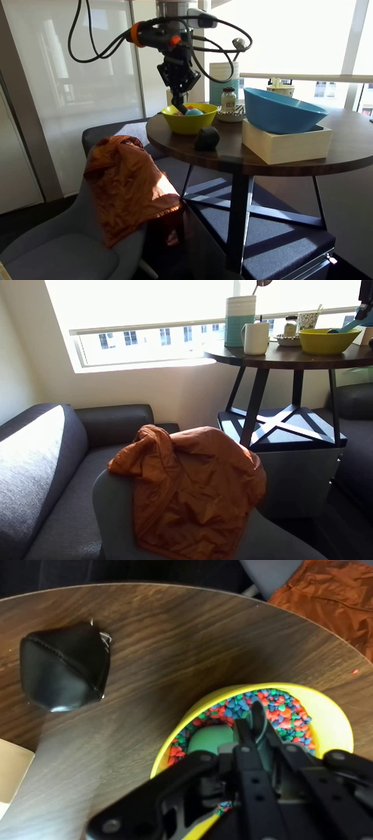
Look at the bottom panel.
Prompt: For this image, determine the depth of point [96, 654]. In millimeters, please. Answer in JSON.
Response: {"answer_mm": 200}

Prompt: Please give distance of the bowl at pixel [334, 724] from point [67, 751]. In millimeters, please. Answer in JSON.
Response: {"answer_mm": 252}

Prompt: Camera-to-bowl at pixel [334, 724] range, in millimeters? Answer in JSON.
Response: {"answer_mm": 253}

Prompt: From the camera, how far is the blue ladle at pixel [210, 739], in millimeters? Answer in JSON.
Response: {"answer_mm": 265}

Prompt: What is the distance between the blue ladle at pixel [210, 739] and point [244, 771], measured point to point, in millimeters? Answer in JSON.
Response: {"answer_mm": 163}

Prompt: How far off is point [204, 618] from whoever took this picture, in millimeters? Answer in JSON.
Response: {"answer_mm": 238}

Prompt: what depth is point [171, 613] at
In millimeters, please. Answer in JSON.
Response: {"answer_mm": 233}

